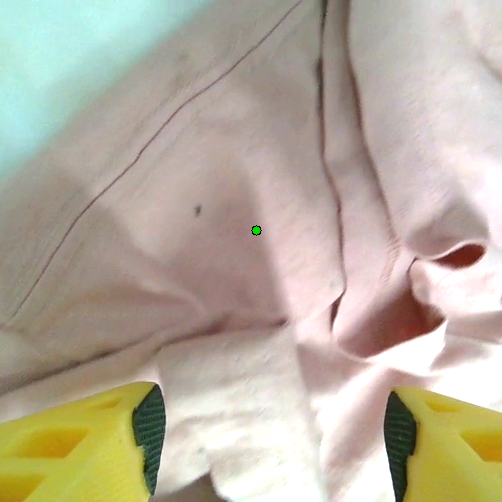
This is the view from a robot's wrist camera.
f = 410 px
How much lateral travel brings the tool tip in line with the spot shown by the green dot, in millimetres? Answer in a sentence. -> The left/right displacement of the spot shown by the green dot relative to the tool tip is 6 millimeters to the left.
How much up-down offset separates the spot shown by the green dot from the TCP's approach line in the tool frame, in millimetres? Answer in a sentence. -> To bring the jaws onto the spot shown by the green dot vertically in the wrist view, the gripper should travel 24 millimeters up.
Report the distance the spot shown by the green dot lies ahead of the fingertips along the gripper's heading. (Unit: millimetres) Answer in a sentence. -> The forward distance from the fingertips along the tool axis to the spot shown by the green dot is 46 millimeters.
